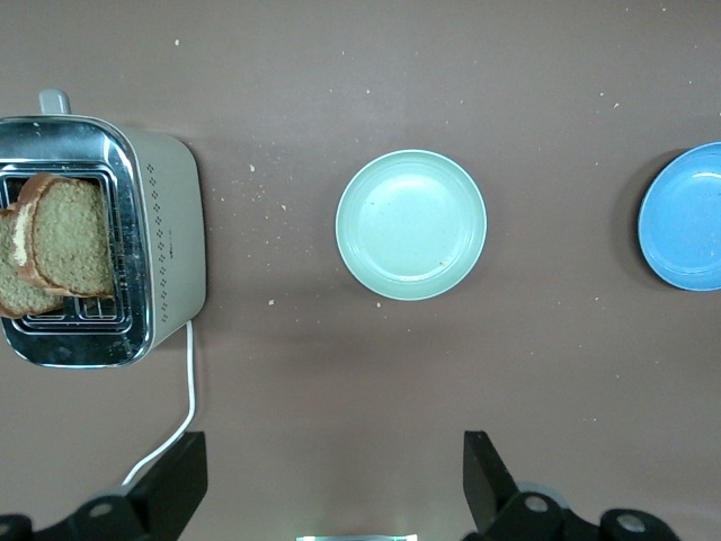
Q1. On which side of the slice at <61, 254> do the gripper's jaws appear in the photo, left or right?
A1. right

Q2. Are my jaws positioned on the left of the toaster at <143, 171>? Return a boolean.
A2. false

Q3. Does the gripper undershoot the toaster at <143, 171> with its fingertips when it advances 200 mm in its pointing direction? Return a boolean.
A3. true

